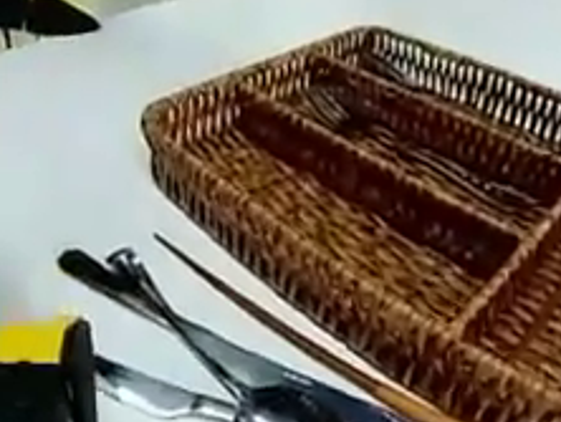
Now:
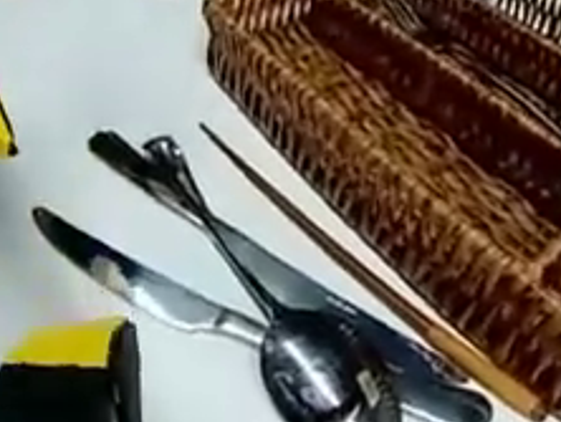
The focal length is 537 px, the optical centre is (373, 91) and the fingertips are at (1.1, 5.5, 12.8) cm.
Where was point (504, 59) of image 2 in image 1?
[424, 134]
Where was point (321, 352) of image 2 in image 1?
[286, 421]
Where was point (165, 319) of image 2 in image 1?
[147, 409]
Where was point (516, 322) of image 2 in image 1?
[451, 373]
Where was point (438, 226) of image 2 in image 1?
[368, 301]
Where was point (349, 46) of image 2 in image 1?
[279, 145]
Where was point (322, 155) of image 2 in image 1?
[264, 249]
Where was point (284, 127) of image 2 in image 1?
[228, 228]
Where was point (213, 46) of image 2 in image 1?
[156, 162]
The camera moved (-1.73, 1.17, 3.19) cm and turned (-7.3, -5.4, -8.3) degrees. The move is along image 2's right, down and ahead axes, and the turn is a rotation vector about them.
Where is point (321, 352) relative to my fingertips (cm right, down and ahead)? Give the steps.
In image 1: (286, 421)
Lens distortion: too large to triangulate
Depth ≈ 19.3 cm
Right of the camera ≈ -2.1 cm
Down from the camera ≈ 10.3 cm
From the fingertips = (right, down, depth) - fingertips = (-2.1, 10.3, 19.3) - (1.1, 5.5, 12.8) = (-3.2, 4.8, 6.5) cm
Is that point where the fingertips would close? no
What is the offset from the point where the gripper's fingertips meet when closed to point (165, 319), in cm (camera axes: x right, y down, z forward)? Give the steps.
In image 1: (147, 409)
Lens distortion: too large to triangulate
Depth ≈ 19.4 cm
Right of the camera ≈ -8.6 cm
Down from the camera ≈ 9.4 cm
From the fingertips = (right, down, depth) - fingertips = (-8.6, 9.4, 19.4) - (1.1, 5.5, 12.8) = (-9.7, 3.9, 6.6) cm
Is that point where the fingertips would close? no
